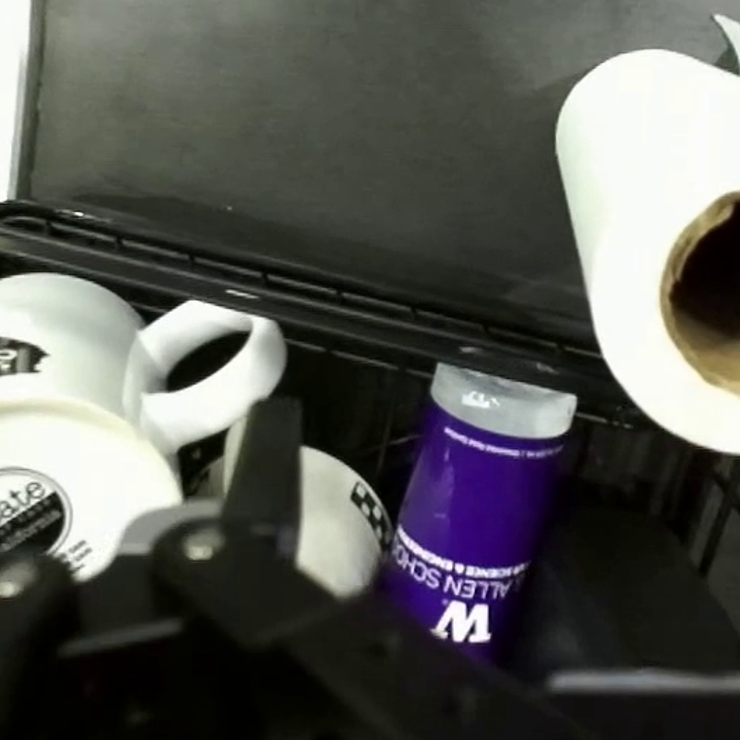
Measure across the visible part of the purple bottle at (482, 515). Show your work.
Real size ≈ 4.7 cm
Edge pixels: (404, 495), (543, 531)
Size in pixels = sqrt((543 - 404)^2 + (531 - 495)^2) = 144 px
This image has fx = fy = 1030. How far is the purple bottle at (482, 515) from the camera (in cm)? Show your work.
Depth = focal length * real size / size in pixels = 1030 * 4.7 / 144 = 33.6 cm
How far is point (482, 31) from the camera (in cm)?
38.1
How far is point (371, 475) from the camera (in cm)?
39.6
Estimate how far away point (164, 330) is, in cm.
35.4
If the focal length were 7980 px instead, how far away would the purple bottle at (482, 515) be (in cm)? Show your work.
Depth = focal length * real size / size in pixels = 7980 * 4.7 / 144 = 260.5 cm
